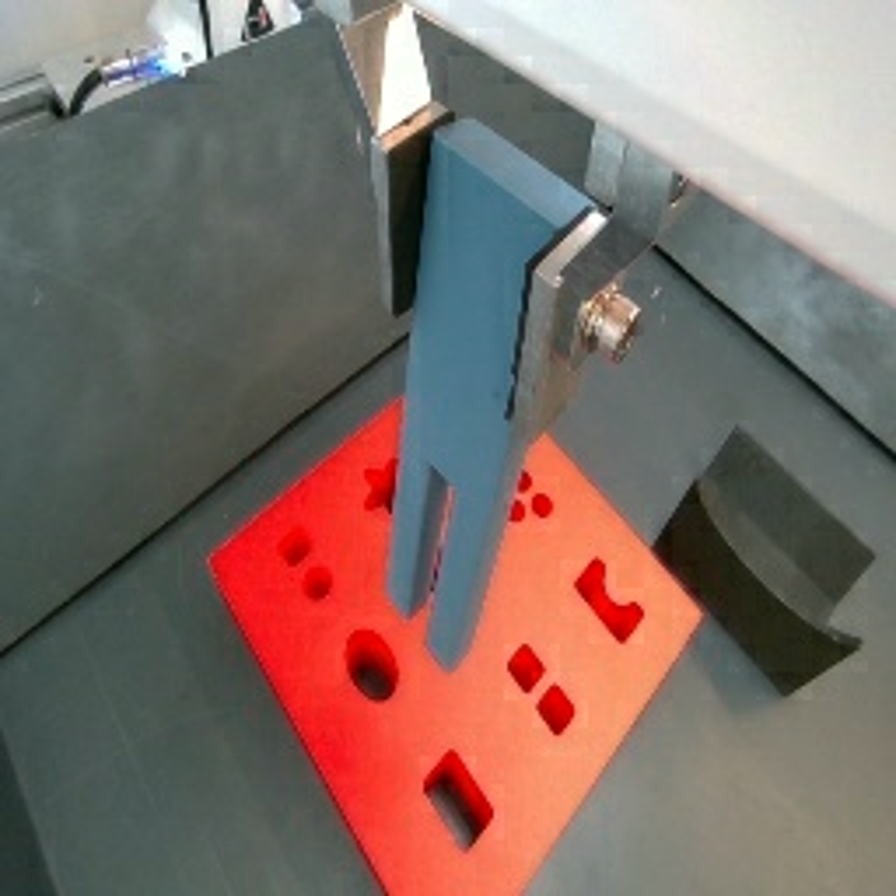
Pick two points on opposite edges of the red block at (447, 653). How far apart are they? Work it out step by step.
Real size ≈ 22.4 cm
Opposite edges: (315, 764), (614, 515)
Apparent size = sqrt((614 - 315)^2 + (764 - 515)^2) = 389 px
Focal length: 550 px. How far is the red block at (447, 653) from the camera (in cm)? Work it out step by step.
Distance from the camera = focal length * real size / apparent size = 550 * 22.4 / 389 = 31.7 cm
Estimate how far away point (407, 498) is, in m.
0.190
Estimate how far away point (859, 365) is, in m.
0.493
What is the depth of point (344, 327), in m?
0.465
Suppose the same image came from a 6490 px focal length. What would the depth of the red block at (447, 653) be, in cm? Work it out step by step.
Distance from the camera = focal length * real size / apparent size = 6490 * 22.4 / 389 = 373.7 cm
